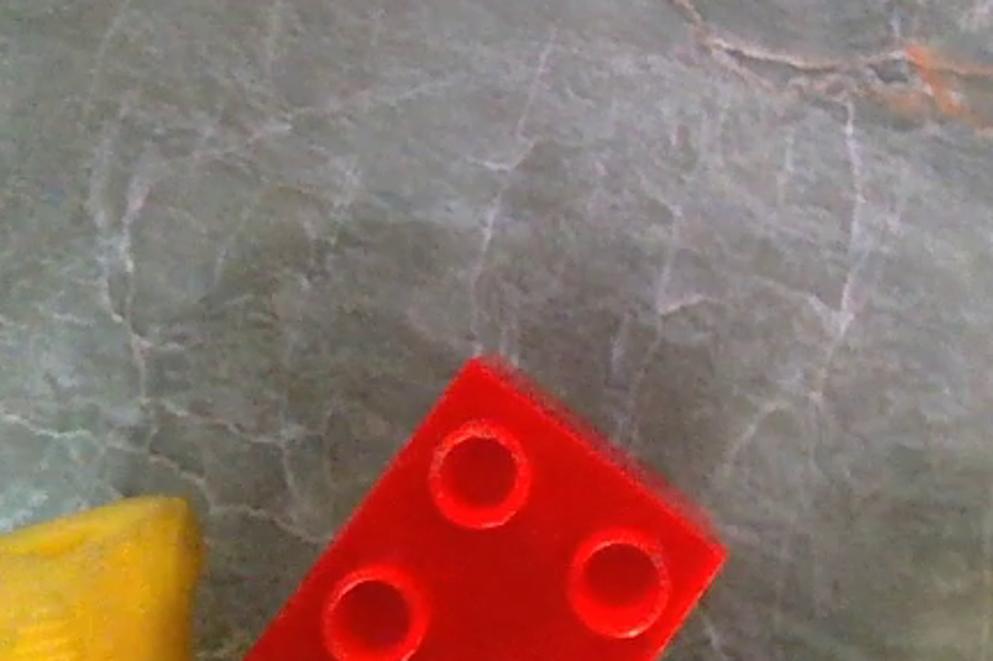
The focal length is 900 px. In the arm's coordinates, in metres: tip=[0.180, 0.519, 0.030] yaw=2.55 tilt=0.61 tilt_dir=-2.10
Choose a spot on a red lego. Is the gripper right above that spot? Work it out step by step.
Red lego: at (496, 597)
Where the gripper would land: (605, 543)
Offset right in the picture: about -0.010 m
Offset up in the picture: about -0.003 m
Picture right, in the arm's axes = (cos(yaw), sin(yaw)) = (cos(2.55), sin(2.55)) = (-0.830, 0.558)
Picture up, in the arm's axes = (-sin(yaw), cos(yaw)) = (-0.558, -0.830)
Move = offset right * picture right + offset up * picture up = -0.010 * (-0.830, 0.558) + (-0.003) * (-0.558, -0.830) = (0.010, -0.003) m
New position = tip + move = (0.180, 0.519) + (0.010, -0.003) = (0.190, 0.516) m
Distance to move = sqrt(0.010^2 + (-0.003)^2) = 0.010 m
Lined up (within 0.02 m)? 0.010 < 0.02, so yes
